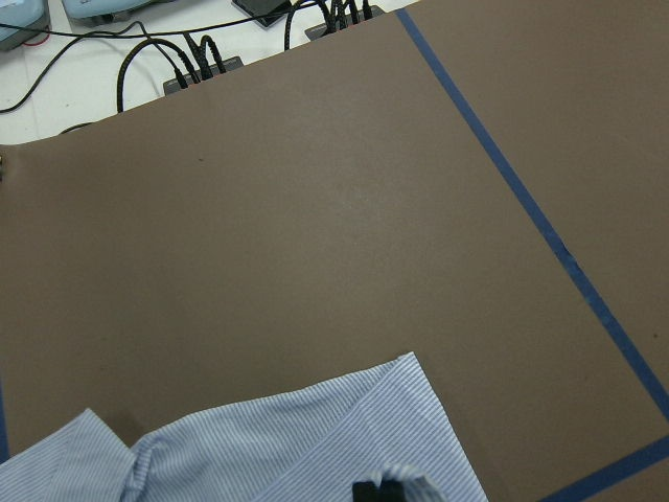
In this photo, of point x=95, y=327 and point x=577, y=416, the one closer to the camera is point x=577, y=416.
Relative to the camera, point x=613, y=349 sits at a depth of 311 mm.
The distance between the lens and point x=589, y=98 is 392 mm.
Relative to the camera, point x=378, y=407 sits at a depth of 305 mm.
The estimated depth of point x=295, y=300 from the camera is 341 mm.
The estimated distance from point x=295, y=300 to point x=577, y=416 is 194 mm.
